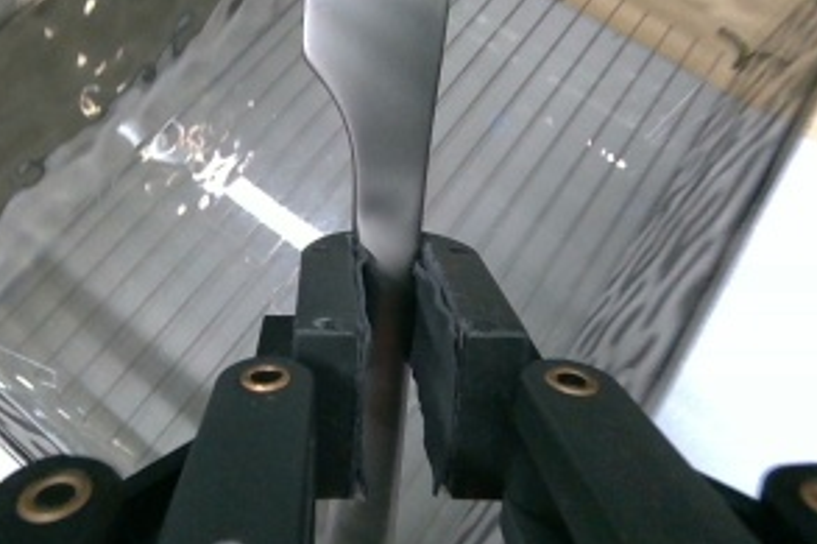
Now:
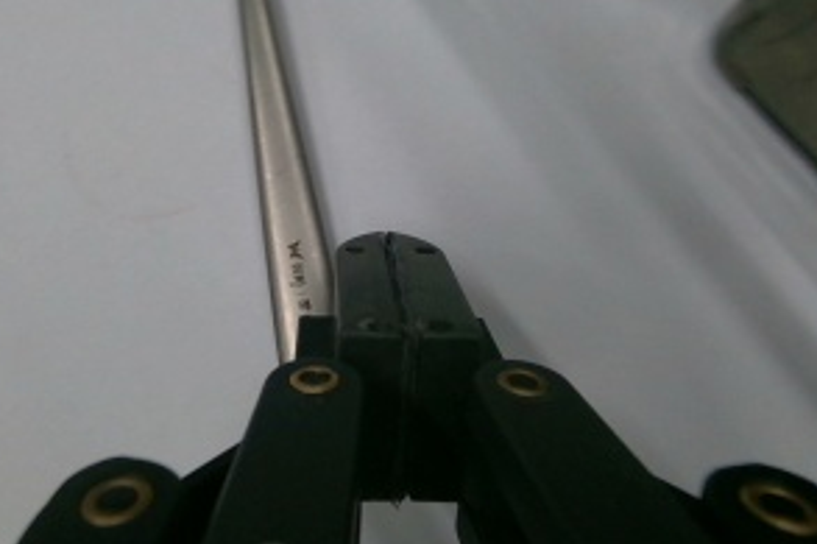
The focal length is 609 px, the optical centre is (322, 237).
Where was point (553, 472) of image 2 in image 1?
on the gripper
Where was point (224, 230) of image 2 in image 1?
out of view
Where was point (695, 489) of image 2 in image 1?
on the gripper
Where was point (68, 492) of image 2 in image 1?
on the gripper
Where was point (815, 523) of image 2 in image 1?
on the gripper
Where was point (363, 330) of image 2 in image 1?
on the gripper
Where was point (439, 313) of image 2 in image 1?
on the gripper
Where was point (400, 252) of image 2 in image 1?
on the gripper
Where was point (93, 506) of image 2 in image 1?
on the gripper
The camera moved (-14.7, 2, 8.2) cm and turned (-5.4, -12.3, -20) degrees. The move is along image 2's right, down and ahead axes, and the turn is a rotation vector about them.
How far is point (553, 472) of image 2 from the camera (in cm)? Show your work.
Match in image 1: it moves with the camera, so can't triangulate
Estimated depth ≈ 5.5 cm
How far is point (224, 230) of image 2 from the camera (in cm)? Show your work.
Match in image 1: out of view, so can't triangulate
Estimated depth ≈ 12.0 cm
